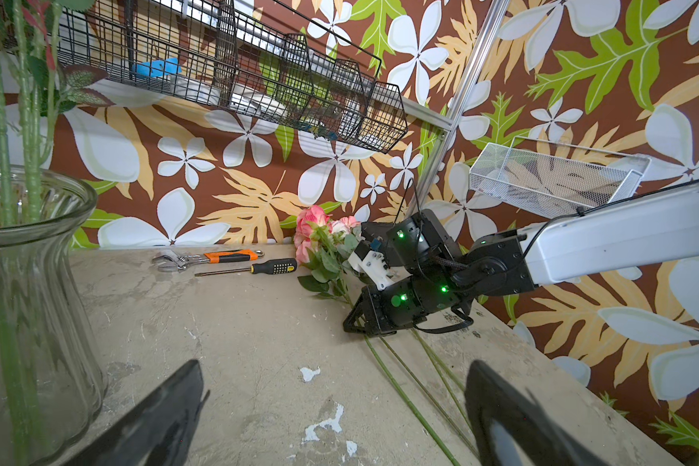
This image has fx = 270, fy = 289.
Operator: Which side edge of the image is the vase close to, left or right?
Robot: left
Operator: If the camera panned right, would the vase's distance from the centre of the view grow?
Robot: yes
